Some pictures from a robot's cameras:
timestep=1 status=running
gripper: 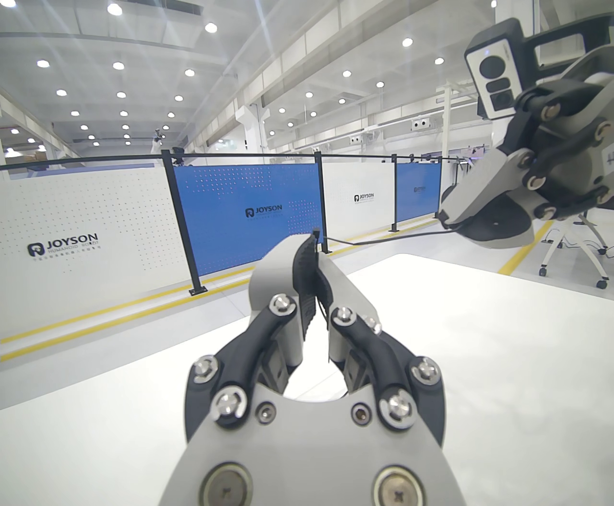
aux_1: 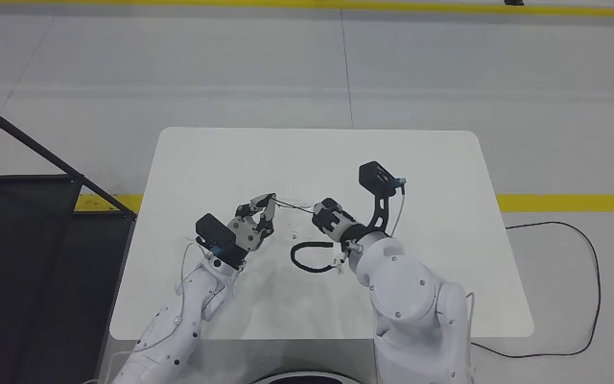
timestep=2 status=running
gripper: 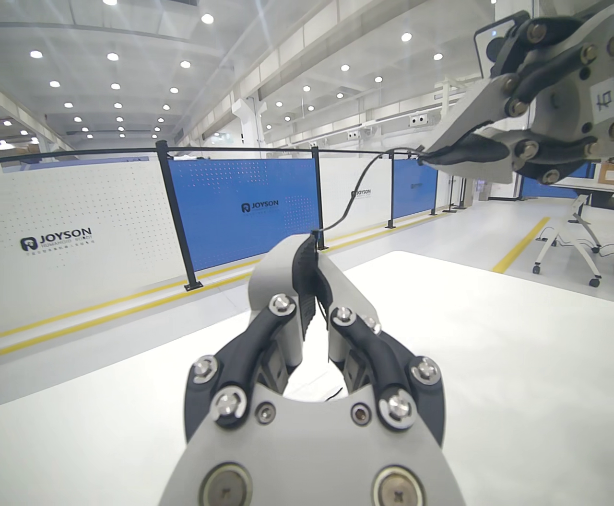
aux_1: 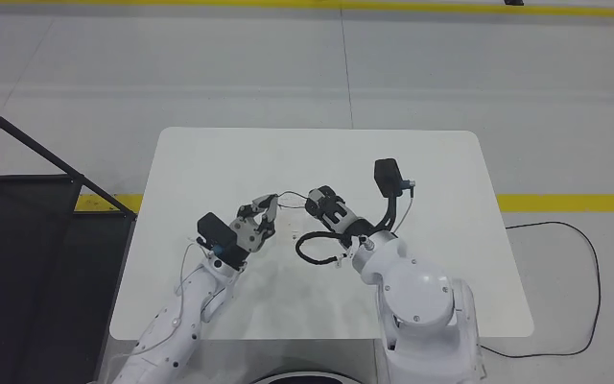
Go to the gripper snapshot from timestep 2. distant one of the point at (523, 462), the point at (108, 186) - the point at (108, 186)
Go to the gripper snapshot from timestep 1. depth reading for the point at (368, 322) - 9.1 cm
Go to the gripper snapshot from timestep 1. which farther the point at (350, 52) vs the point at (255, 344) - the point at (350, 52)
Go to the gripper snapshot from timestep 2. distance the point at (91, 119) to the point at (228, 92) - 341.7 cm
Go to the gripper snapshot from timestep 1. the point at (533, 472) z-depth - 17.7 cm
